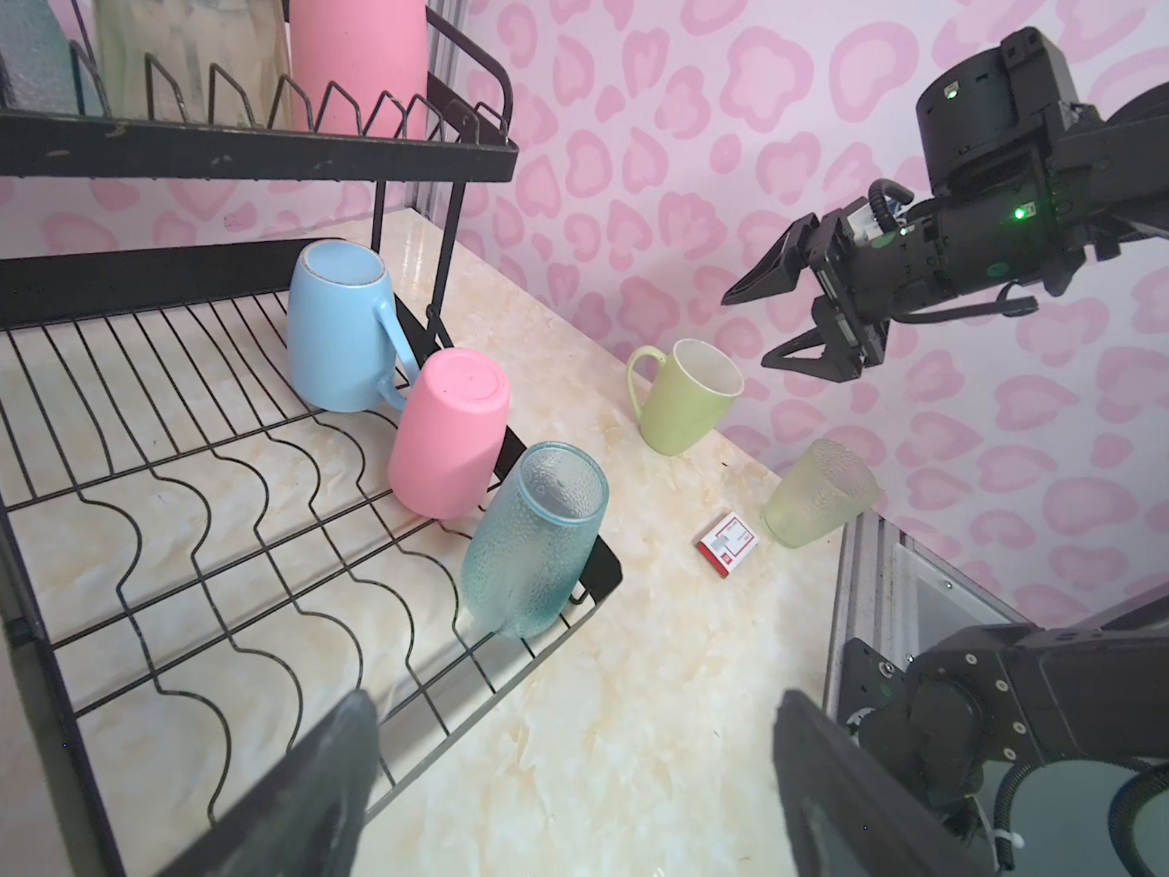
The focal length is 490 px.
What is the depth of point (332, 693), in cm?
28.4
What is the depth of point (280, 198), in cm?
56.9
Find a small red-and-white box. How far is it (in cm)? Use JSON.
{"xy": [725, 543], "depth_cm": 48.9}
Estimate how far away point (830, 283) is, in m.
0.354
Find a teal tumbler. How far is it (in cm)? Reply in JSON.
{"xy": [534, 538], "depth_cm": 27.9}
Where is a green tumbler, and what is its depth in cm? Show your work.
Location: (817, 493)
Edge pixels: (783, 544), (858, 455)
Size in pixels = √((858 - 783)² + (544 - 455)²) = 116 px
Physical size ≈ 11.5 cm
Depth = focal length · physical size / size in pixels = 490 · 11.5 / 116 = 48.6 cm
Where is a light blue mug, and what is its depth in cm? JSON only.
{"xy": [337, 333], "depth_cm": 35.5}
